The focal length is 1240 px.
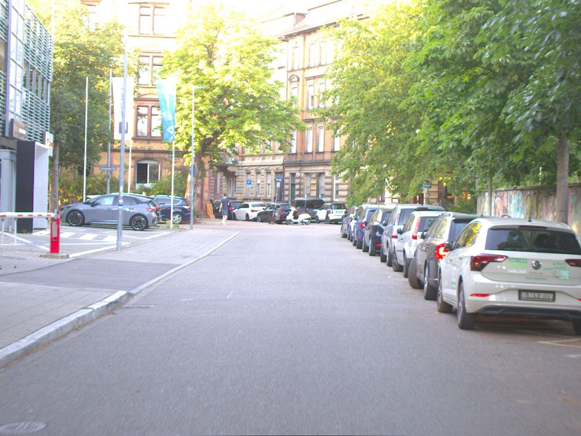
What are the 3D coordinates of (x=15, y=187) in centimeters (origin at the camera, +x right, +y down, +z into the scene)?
(-929, -102, 4214)

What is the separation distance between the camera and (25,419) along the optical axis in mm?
8467

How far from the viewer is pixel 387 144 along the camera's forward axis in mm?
48740

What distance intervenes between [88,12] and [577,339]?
62616 millimetres

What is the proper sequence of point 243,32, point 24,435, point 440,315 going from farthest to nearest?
point 243,32, point 440,315, point 24,435

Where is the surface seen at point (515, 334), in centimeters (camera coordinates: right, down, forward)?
(276, 141, 1523)

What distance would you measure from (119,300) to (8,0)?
2521 centimetres

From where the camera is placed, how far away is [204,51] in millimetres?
73664

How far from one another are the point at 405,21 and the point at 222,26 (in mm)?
30273

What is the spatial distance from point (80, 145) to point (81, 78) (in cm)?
336

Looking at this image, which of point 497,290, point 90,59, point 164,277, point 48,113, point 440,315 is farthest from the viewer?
point 90,59

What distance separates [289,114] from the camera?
74841 mm

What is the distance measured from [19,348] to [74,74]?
49.3 meters

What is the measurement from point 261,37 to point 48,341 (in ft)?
206

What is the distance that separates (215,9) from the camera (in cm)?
7576

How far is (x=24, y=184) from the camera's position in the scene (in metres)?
43.1

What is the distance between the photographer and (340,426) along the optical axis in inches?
327

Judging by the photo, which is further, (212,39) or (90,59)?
(212,39)

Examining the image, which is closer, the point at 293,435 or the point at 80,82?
the point at 293,435

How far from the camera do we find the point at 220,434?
26.0 ft

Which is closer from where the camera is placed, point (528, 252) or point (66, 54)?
point (528, 252)

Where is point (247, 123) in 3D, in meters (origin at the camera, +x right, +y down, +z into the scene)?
(-2.57, -5.55, 73.69)

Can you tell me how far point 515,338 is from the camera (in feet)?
48.0
